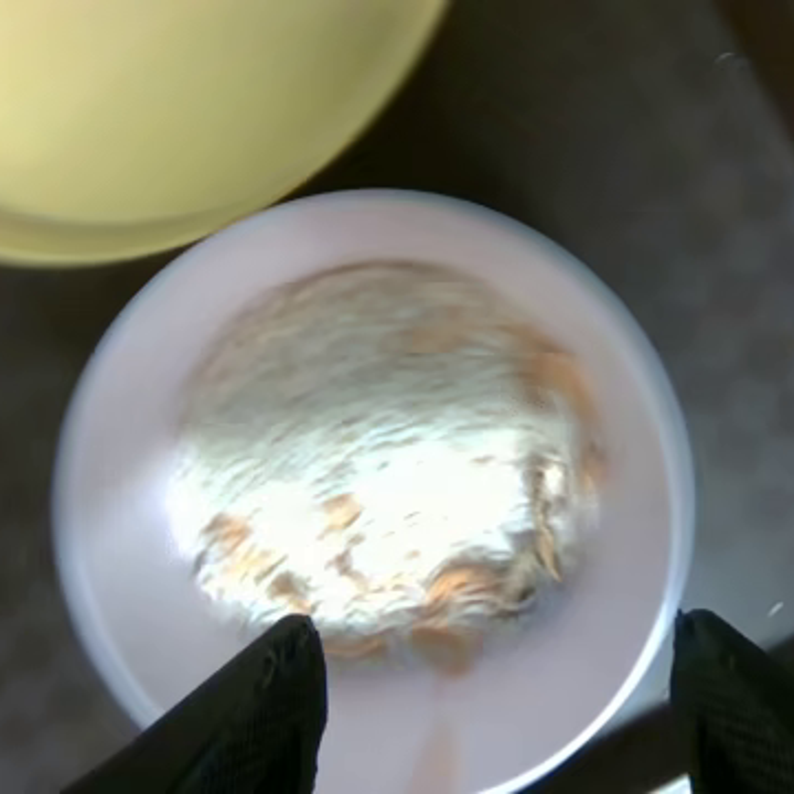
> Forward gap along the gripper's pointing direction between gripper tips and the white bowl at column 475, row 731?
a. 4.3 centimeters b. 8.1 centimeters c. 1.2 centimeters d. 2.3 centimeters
a.
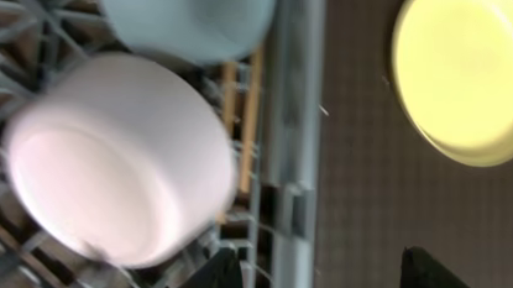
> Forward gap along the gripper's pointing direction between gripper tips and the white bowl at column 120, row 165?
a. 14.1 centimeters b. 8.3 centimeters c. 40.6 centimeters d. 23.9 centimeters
b.
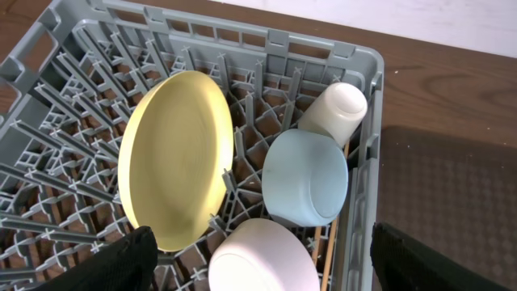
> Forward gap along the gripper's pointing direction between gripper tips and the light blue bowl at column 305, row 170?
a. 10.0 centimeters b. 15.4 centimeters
b.
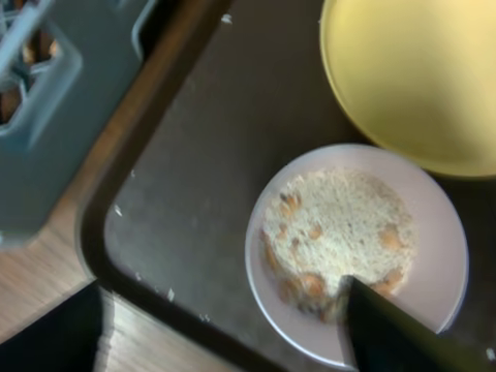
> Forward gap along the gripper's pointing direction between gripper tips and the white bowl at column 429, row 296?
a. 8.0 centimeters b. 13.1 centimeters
a.
